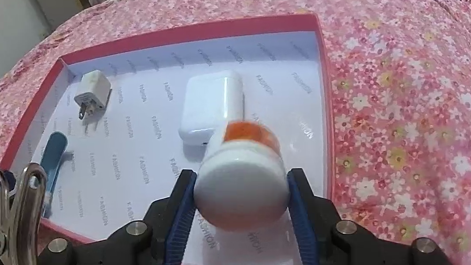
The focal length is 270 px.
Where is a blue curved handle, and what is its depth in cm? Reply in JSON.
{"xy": [52, 164], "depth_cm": 19.0}
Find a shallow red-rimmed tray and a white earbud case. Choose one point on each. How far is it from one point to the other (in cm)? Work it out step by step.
Shallow red-rimmed tray: at (326, 93), depth ~ 16.0 cm
White earbud case: at (211, 104), depth ~ 17.1 cm
Gap across the image ~ 7.1 cm
Depth gap = 17.1 - 16.0 = 1.1 cm
Total distance = sqrt(gap across the image**2 + depth gap**2) = sqrt(7.1**2 + 1.1**2) = 7.2 cm
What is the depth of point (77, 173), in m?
0.188
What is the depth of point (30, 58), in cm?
39.3
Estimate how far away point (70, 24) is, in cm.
46.2
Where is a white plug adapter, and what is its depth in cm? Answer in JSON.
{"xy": [93, 89], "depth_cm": 20.9}
